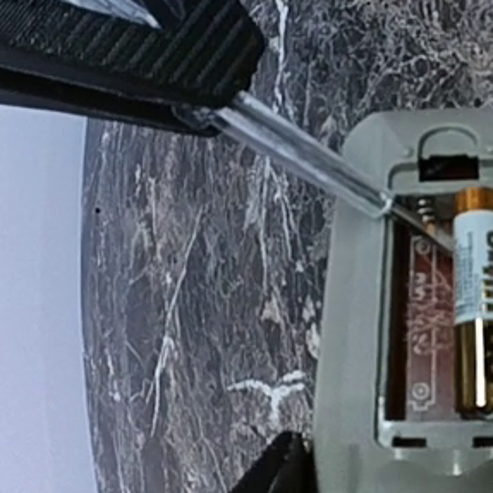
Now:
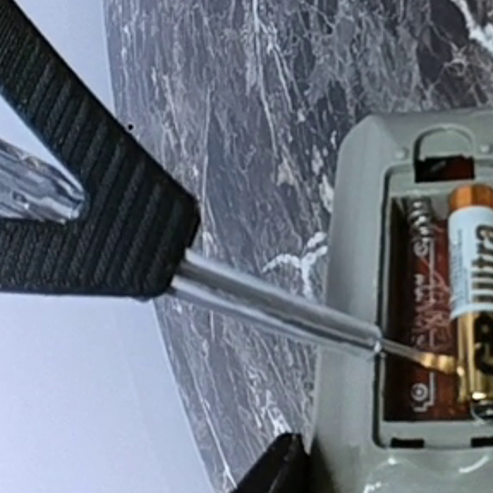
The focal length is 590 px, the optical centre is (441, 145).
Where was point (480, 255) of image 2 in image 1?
moved
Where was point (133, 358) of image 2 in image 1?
[54, 429]
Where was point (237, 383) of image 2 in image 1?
[171, 482]
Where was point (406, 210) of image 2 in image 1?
moved
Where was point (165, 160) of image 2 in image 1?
[134, 259]
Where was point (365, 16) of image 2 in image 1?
hidden
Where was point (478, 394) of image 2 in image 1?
moved
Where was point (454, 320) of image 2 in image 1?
moved
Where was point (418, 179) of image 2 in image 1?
moved
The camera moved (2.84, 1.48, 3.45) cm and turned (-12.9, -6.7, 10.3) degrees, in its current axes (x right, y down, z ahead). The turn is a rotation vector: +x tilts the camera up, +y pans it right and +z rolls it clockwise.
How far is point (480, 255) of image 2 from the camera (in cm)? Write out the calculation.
In image 1: it moved, so can't triangulate
Estimated depth ≈ 10.3 cm
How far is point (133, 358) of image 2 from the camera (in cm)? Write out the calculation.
In image 1: (54, 429)
Lens distortion: too large to triangulate
Estimated depth ≈ 48.0 cm
